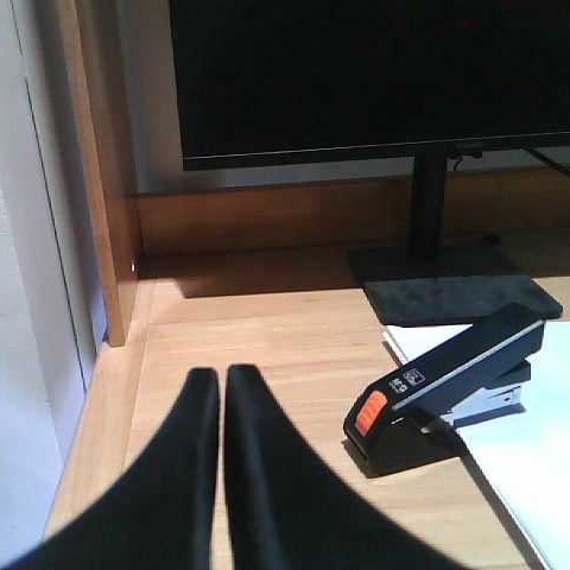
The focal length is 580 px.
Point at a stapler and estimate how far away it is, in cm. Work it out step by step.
Location: (403, 424)
Opposite edges: (360, 451), (541, 345)
Size in pixels = sqrt((541 - 360)**2 + (451 - 345)**2) = 210 px
True size ~ 14.3 cm
Depth = focal length * true size / size in pixels = 580 * 14.3 / 210 = 39.5 cm
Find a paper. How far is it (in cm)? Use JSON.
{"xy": [545, 457], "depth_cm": 39.2}
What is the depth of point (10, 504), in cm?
63.8
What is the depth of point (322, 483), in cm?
7.5
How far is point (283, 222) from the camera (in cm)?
75.6
